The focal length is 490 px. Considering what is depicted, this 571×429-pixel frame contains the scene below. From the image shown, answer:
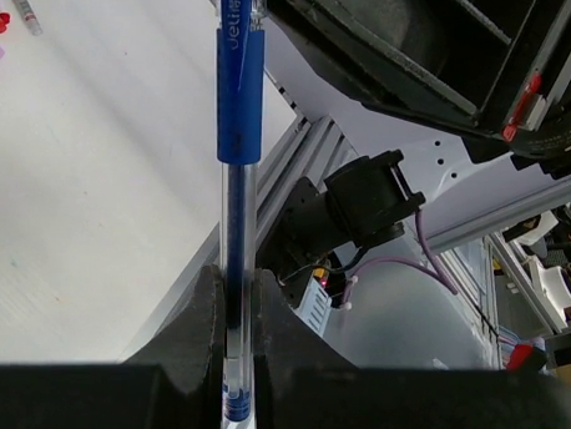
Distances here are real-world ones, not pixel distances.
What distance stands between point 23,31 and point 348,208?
1.102ft

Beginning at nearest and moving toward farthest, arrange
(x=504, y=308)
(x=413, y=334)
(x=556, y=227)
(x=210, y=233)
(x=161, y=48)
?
(x=210, y=233)
(x=161, y=48)
(x=413, y=334)
(x=504, y=308)
(x=556, y=227)

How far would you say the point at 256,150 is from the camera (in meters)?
0.112

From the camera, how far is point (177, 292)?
0.407 meters

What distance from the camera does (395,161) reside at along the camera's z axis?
0.482m

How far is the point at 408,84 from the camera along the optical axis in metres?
0.126

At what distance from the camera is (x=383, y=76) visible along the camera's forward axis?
12.5 centimetres

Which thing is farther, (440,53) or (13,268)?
(13,268)

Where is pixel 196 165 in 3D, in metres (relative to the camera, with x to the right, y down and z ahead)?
(-0.093, -0.051, 0.500)

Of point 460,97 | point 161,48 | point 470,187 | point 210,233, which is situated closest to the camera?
point 460,97

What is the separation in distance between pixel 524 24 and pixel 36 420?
0.477 feet

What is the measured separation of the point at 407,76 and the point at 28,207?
0.297 meters

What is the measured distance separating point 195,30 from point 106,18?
0.487 ft

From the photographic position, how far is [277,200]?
584mm

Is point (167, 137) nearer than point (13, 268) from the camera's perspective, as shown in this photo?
No

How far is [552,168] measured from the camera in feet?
0.893

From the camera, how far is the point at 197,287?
12.3 cm

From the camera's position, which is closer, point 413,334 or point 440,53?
point 440,53

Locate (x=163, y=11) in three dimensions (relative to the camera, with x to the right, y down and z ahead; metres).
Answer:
(-0.146, -0.243, 0.575)

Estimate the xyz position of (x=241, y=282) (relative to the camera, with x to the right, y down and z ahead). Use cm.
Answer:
(-1.2, 1.7, 12.5)

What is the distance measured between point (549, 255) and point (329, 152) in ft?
3.210

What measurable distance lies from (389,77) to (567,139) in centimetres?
14.8

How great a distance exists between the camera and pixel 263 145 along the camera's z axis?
2.050ft
